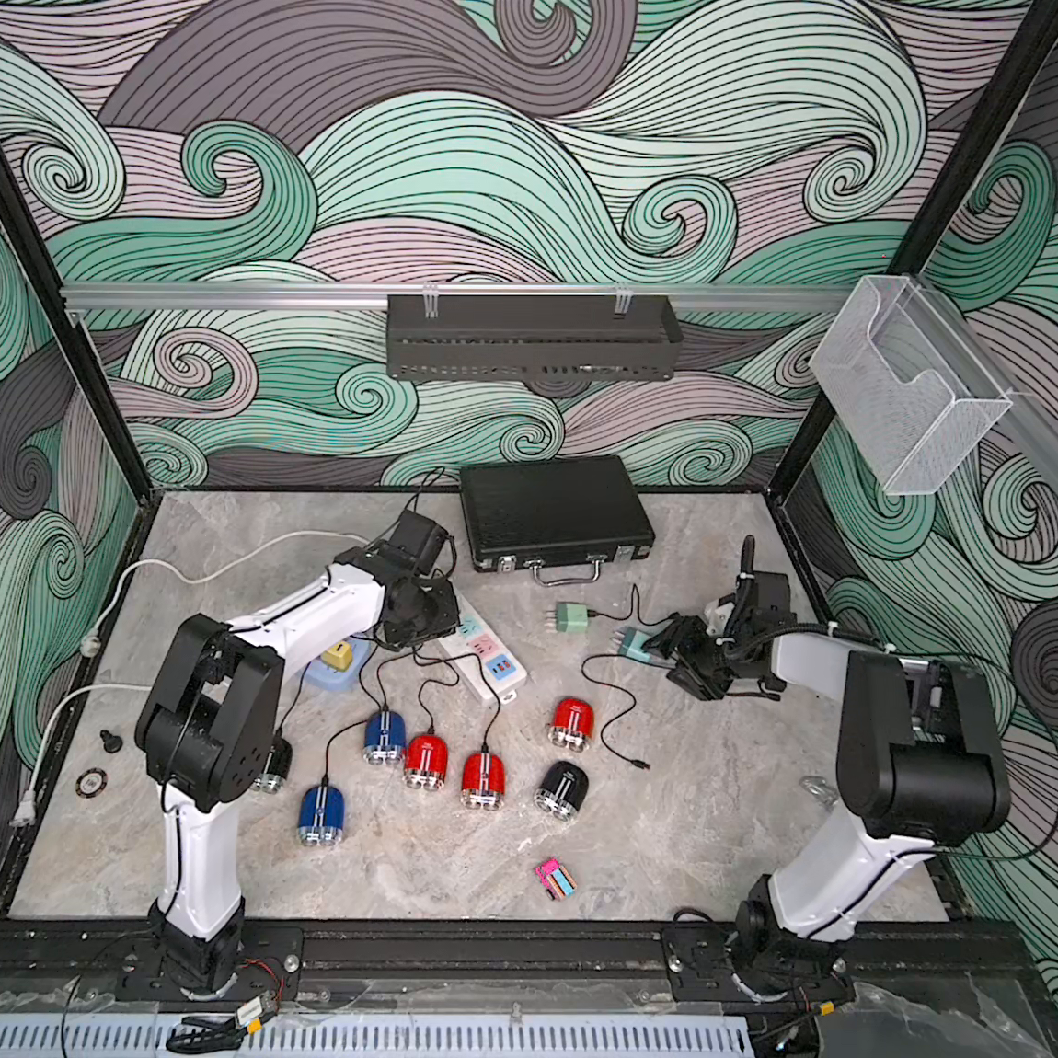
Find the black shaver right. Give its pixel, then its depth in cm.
(564, 787), 85.2 cm
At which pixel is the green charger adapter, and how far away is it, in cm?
(566, 616), 103.3 cm
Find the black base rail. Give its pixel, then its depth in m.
(523, 963), 0.763 m
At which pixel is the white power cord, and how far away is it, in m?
(88, 645), 1.054 m
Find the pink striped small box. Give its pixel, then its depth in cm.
(554, 878), 78.5 cm
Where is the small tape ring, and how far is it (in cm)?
(91, 783), 88.4 cm
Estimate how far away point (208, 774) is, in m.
0.509
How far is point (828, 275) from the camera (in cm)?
96.7
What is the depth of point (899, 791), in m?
0.485
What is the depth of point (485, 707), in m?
0.953
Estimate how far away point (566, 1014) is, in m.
0.728
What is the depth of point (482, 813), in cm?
85.7
